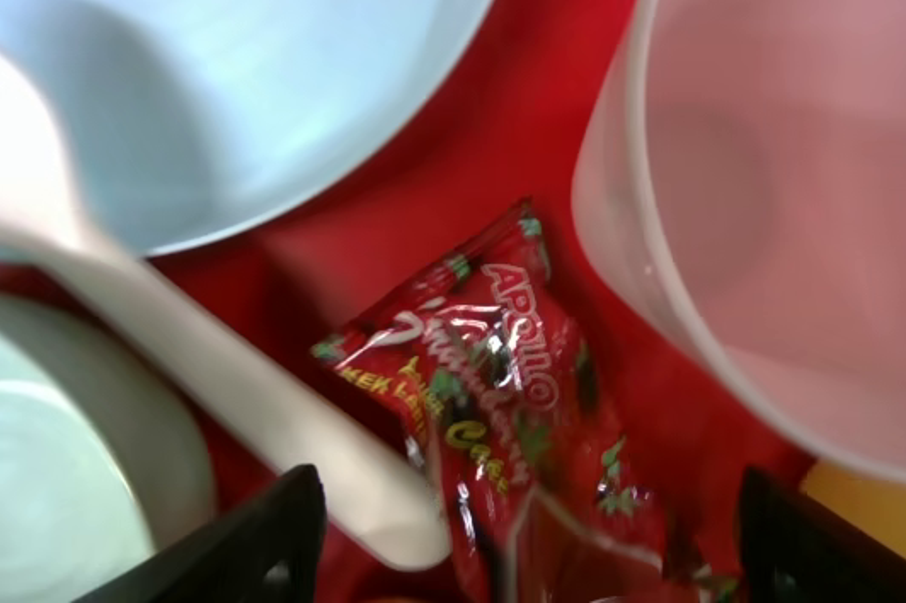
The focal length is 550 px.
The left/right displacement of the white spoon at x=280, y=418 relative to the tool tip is 54 mm to the left.
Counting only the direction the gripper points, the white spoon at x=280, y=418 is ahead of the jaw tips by 23 mm.
